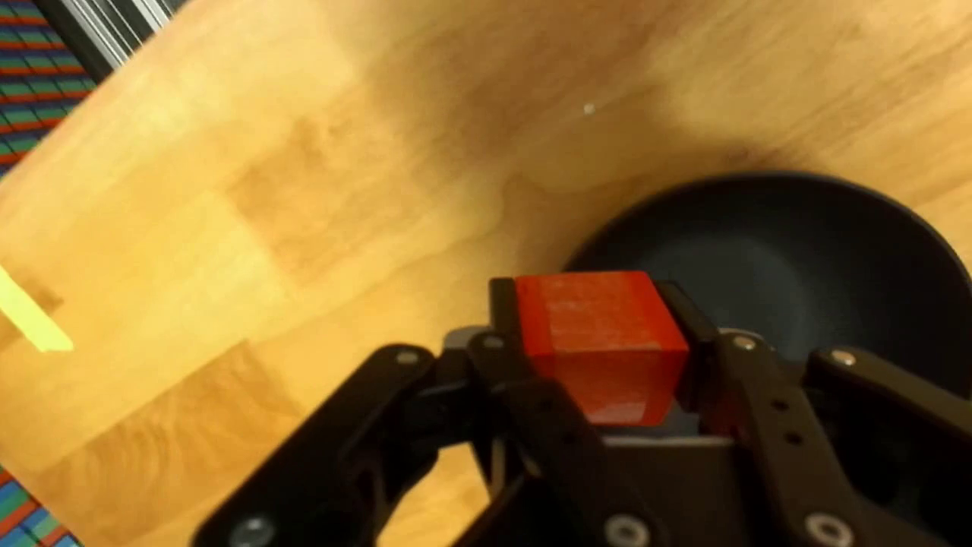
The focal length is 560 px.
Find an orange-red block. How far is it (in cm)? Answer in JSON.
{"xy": [608, 322], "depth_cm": 13.8}
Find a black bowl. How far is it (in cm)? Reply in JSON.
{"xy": [820, 251], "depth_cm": 24.0}
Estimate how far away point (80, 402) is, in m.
0.341
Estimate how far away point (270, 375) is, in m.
0.317
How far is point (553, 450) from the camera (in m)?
0.085
